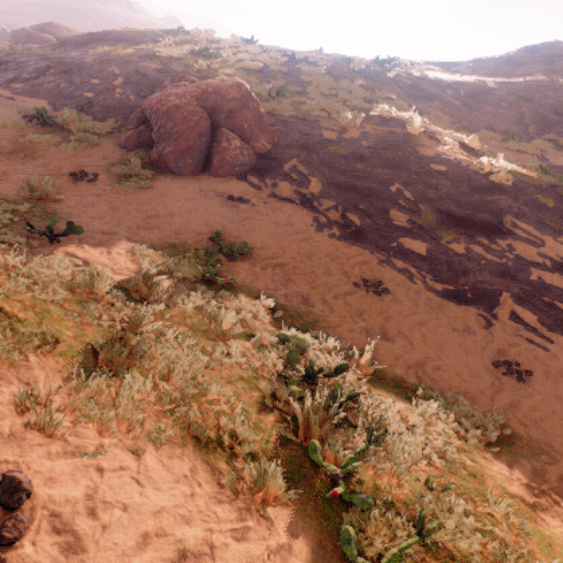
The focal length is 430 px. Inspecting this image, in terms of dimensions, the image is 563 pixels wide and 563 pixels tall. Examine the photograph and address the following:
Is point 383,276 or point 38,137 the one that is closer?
point 383,276

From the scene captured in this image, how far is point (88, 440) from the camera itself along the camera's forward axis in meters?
3.39

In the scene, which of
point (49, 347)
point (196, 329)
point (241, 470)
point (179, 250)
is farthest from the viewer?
point (179, 250)

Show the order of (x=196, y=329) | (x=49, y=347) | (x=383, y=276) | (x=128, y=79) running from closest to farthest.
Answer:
(x=49, y=347) < (x=196, y=329) < (x=383, y=276) < (x=128, y=79)

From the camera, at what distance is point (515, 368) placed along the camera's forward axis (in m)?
6.98

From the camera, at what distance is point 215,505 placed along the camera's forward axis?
3322mm

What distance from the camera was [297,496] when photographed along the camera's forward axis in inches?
134

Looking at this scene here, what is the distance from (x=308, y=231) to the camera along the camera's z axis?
9730mm

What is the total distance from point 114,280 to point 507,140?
18271mm

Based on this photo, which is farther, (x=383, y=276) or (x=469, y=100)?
(x=469, y=100)

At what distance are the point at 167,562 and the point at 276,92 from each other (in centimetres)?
1648

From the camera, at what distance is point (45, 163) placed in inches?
400

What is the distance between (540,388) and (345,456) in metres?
4.31

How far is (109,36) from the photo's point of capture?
23190mm

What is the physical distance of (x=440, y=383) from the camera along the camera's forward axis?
20.2 ft

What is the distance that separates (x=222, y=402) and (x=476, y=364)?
4.52 m

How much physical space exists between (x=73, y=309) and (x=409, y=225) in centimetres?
771

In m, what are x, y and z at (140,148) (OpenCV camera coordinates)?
(-3.93, -3.77, 11.96)

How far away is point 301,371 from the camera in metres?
5.04

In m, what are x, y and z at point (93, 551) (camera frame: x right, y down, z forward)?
(-1.05, 1.49, 2.70)

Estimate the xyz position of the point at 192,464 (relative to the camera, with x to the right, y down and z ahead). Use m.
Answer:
(-0.67, 1.39, 3.58)

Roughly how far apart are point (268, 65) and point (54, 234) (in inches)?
661
